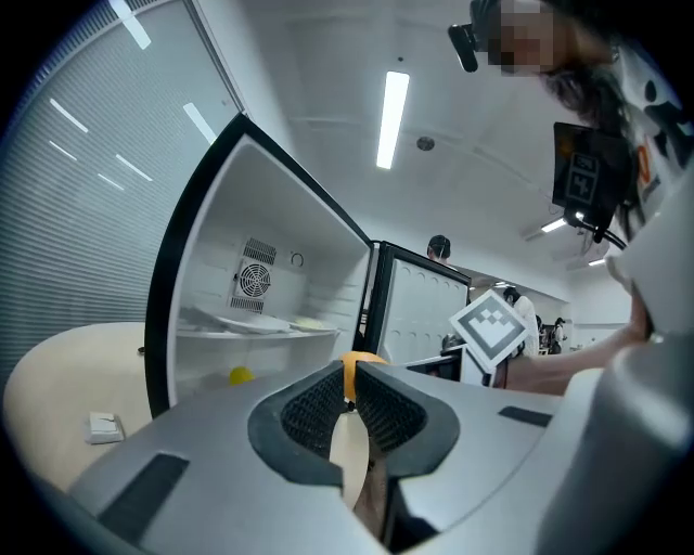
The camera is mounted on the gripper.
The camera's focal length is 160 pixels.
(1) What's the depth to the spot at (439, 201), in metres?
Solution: 2.73m
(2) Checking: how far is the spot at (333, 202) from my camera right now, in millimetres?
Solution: 283mm
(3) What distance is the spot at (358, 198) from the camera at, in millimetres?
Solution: 2793mm
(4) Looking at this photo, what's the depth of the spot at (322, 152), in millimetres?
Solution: 2346mm
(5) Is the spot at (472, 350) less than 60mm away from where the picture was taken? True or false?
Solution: False
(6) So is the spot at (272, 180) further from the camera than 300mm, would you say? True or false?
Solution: False
